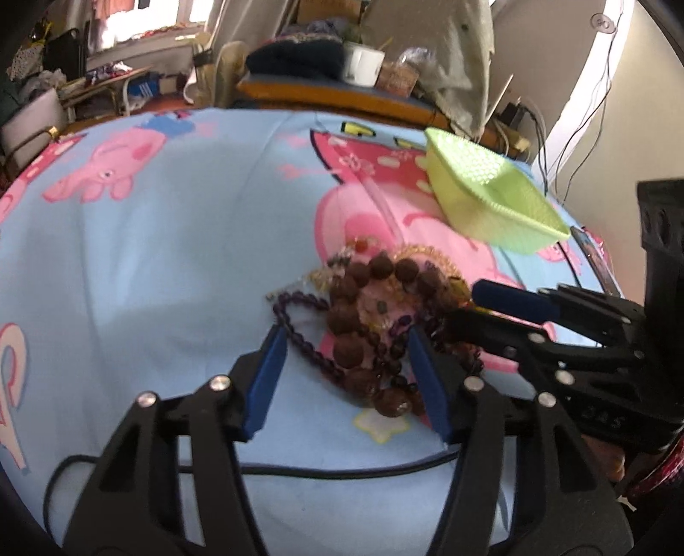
- Judging by depth only, is the point at (x=547, y=421) nearer to the viewer than the point at (x=390, y=92)?
- Yes.
- Which is nearer to the camera, would you say: the point at (x=263, y=288) or the point at (x=351, y=363)?
- Looks like the point at (x=351, y=363).
- Range to the point at (x=393, y=284)?
- Around 164 mm.
- If I'm looking through this camera, how far away is the point at (x=552, y=171)?
- Its depth is about 523 mm.
- Depth of the point at (x=445, y=310) from the viewer?
- Somewhere near 148 mm.
